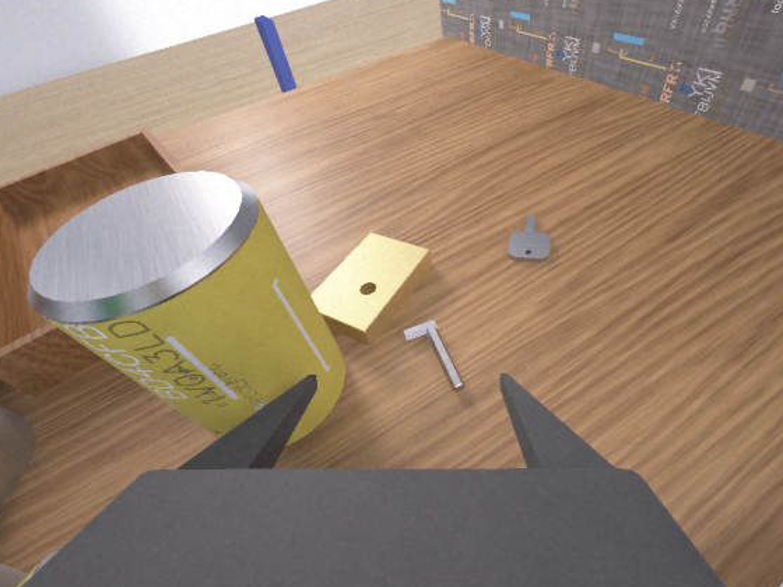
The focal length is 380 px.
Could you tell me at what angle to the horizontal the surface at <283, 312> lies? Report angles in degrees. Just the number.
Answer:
90
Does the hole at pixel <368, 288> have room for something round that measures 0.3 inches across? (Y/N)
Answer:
Y.
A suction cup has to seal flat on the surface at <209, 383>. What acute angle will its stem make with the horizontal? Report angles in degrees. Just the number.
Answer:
0
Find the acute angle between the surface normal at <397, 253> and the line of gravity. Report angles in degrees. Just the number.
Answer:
0
